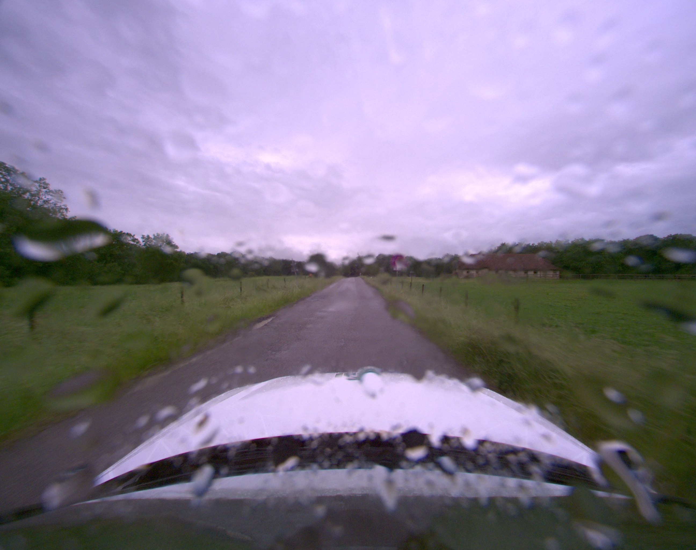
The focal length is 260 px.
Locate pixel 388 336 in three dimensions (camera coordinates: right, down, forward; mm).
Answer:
(873, 1552, 6469)

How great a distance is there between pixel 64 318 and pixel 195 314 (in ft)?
8.28

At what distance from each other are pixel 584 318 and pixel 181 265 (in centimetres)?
7211

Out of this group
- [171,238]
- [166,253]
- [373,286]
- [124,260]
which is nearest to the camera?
[373,286]

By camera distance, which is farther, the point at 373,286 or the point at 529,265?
the point at 529,265

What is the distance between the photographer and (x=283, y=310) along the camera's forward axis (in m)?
11.2

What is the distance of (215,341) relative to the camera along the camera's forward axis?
6.08 metres

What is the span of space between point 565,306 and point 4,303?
33298 mm

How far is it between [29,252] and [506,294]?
6455 centimetres

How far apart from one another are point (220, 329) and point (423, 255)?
1506cm

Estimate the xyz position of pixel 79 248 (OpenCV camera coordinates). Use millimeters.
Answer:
(-44430, -3995, 42303)

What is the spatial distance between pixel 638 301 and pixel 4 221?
2846 inches

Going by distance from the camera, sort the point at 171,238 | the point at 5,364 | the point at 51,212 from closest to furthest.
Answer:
1. the point at 5,364
2. the point at 51,212
3. the point at 171,238

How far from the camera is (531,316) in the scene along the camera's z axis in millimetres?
10889

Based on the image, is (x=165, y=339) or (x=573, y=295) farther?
(x=573, y=295)

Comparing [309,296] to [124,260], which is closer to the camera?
[309,296]

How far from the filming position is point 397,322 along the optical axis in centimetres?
843

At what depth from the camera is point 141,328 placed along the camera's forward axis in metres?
4.99

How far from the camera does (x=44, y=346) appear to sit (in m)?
4.41

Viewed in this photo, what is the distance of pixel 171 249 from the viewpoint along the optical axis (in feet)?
204

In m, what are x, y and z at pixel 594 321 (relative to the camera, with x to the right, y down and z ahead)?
(9.46, 1.86, 10.20)

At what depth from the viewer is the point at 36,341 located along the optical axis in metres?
4.54

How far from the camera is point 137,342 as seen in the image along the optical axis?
503cm
